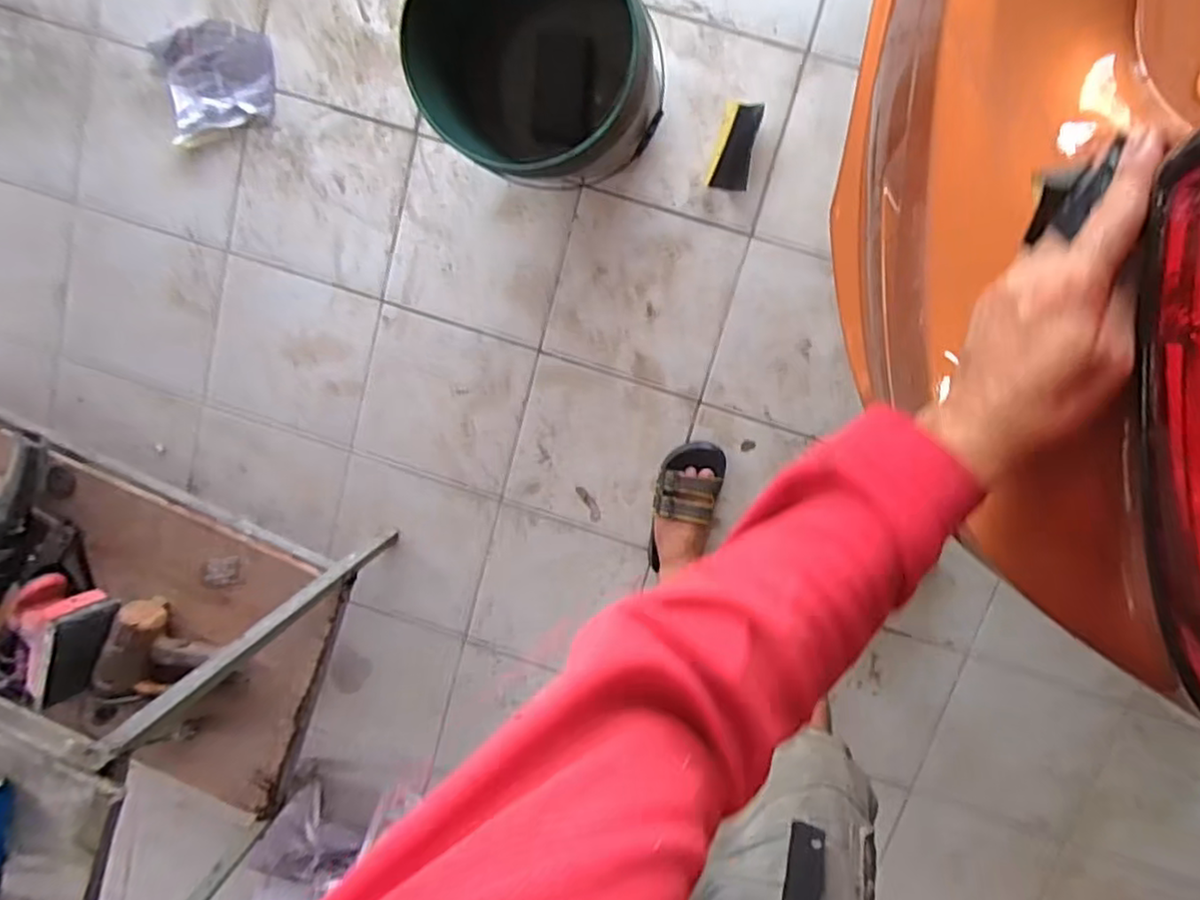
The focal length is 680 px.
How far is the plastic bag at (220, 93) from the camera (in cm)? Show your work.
Edges: (203, 19), (232, 133)
True span ≈ 20.1 cm
Span in the image = √((232 - 203)² + (133 - 19)²) = 118 px
Distance from the camera = focal length · true span / span in the image = 680 · 20.1 / 118 = 115.8 cm
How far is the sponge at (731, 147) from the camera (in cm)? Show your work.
Edges: (745, 103), (724, 191)
True span ≈ 14.9 cm
Span in the image = √((745 - 724)² + (191 - 103)²) = 90 px
Distance from the camera = focal length · true span / span in the image = 680 · 14.9 / 90 = 112.6 cm
